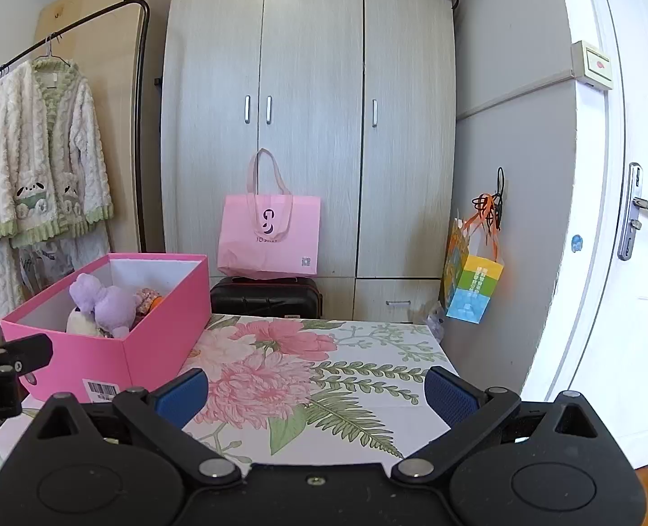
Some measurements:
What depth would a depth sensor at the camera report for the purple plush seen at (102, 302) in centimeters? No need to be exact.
That's 37 cm.
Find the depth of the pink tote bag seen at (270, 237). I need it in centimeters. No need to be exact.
It's 104 cm away.
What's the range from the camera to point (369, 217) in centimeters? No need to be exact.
Its depth is about 118 cm.
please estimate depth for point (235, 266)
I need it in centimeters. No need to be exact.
Approximately 102 cm.
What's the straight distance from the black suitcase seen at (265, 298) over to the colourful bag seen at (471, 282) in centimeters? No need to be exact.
~59 cm
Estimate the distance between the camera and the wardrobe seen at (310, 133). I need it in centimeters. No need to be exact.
Its depth is about 108 cm.
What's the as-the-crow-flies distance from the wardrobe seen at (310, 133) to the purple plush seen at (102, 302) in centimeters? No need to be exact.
The distance is about 89 cm.
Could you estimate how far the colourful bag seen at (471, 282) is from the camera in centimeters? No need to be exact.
Close to 82 cm.
